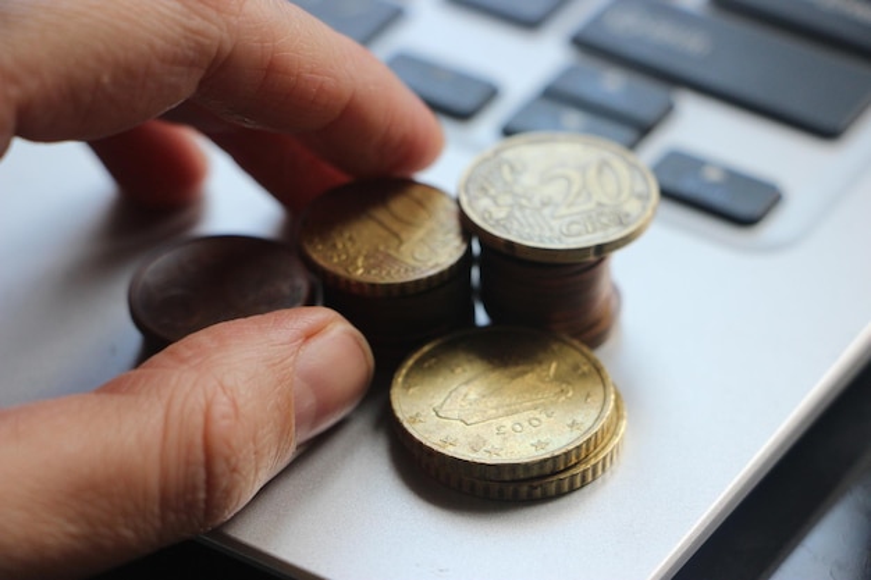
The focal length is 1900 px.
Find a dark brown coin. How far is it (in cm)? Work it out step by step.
Pixel: (216, 285)
Edges: (130, 302), (304, 267)
Apparent span = sqrt((304 - 130)**2 + (302 - 267)**2) = 177 px
Actual span ~ 2.0 cm
Depth = focal length * actual span / apparent span = 1900 * 2.0 / 177 = 21.5 cm
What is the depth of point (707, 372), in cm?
21.2
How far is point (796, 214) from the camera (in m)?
0.235
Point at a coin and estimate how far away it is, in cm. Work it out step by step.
Pixel: (501, 402)
Edges: (393, 402), (612, 402)
Apparent span = 612 - 393 = 219 px
Actual span ~ 2.4 cm
Depth = focal length * actual span / apparent span = 1900 * 2.4 / 219 = 20.8 cm
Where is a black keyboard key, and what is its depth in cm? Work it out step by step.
Pixel: (568, 123)
Edges: (515, 114), (640, 134)
Apparent span = sqrt((640 - 515)**2 + (134 - 114)**2) = 127 px
Actual span ~ 1.7 cm
Depth = focal length * actual span / apparent span = 1900 * 1.7 / 127 = 25.4 cm
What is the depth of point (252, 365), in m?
0.192
